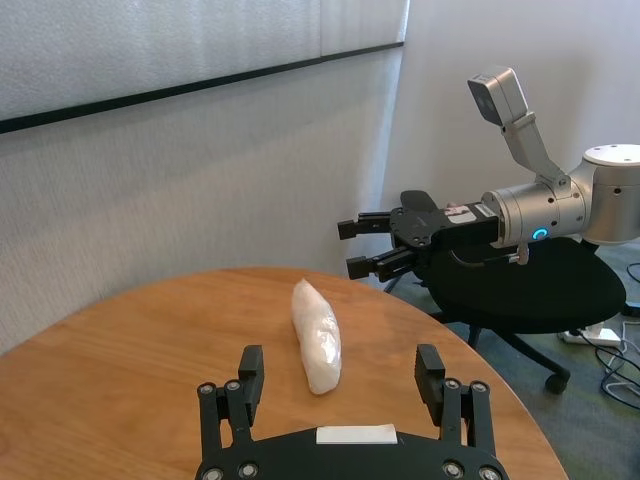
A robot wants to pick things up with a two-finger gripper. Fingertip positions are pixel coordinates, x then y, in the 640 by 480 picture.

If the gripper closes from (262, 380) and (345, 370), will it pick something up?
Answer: No

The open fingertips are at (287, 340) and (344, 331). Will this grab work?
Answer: Yes

